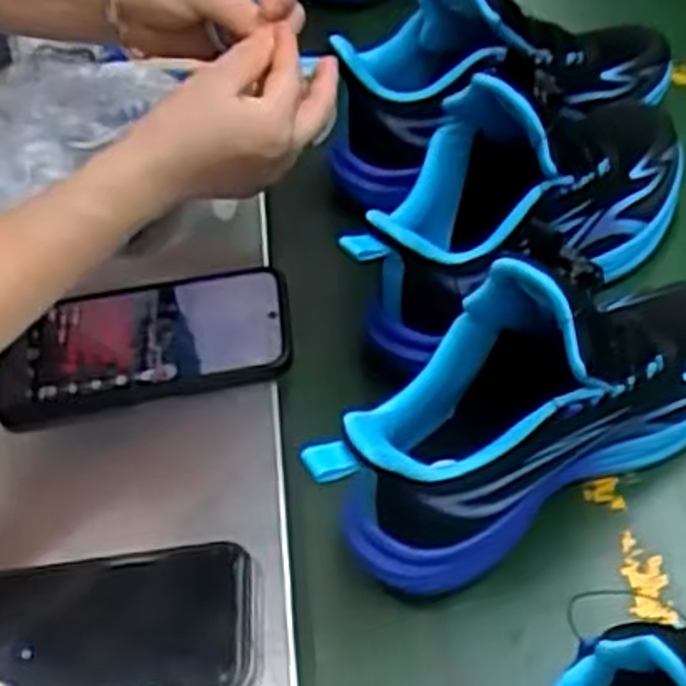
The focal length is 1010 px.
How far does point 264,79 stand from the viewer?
0.576 m

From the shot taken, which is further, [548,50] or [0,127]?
[0,127]

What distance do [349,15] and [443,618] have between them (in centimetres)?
50.1

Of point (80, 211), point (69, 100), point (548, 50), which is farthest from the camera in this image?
point (69, 100)

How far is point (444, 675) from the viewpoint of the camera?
50.3 cm

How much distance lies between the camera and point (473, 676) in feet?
1.646

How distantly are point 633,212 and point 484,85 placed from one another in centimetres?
14.3

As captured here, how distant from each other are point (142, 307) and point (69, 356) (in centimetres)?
5.0

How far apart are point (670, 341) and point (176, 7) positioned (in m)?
0.334

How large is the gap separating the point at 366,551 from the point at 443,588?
4.6 centimetres

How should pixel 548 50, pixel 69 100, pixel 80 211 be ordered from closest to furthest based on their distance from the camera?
1. pixel 80 211
2. pixel 548 50
3. pixel 69 100

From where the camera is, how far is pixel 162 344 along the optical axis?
0.608 metres

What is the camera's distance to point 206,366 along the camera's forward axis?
1.941 feet

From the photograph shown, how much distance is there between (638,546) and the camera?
51.7cm

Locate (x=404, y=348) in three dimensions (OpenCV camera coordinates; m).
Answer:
(0.037, 0.003, 0.582)

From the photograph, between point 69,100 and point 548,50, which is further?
point 69,100

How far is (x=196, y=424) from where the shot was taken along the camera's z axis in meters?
0.697

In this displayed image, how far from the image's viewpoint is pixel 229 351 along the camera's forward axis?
1.962 feet

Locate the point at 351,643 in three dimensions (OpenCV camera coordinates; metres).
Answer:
(0.006, 0.152, 0.519)

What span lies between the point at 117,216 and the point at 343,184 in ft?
0.638

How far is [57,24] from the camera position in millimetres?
659

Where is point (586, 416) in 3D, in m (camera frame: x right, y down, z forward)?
(0.115, 0.035, 0.467)
